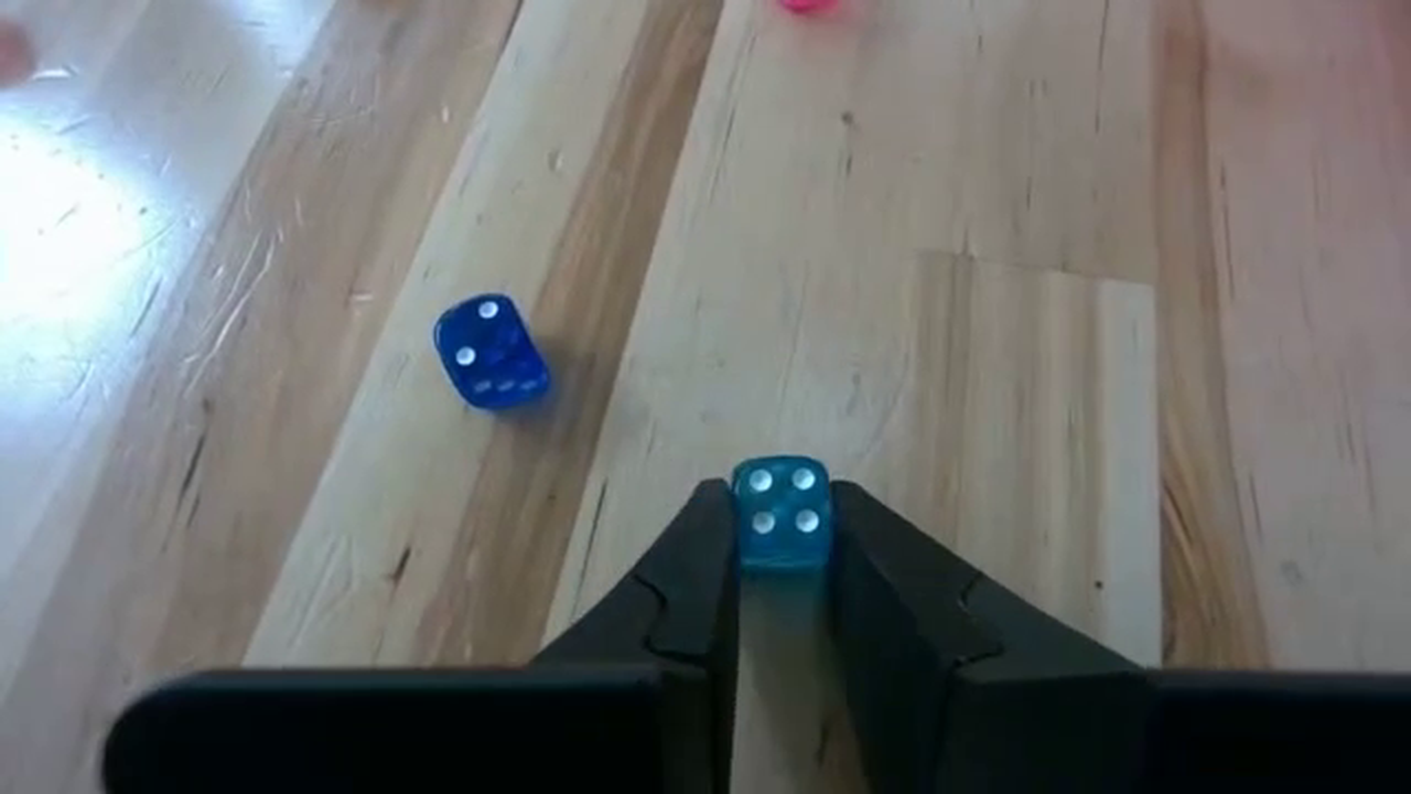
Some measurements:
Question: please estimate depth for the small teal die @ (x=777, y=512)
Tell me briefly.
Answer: Relative to the camera, the small teal die @ (x=777, y=512) sits at a depth of 0.097 m.

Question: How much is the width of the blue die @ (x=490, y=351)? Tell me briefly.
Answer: The span of the blue die @ (x=490, y=351) from edge to edge is 0.013 m.

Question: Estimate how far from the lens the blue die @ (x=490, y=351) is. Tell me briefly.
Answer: The distance between the lens and the blue die @ (x=490, y=351) is 0.106 m.

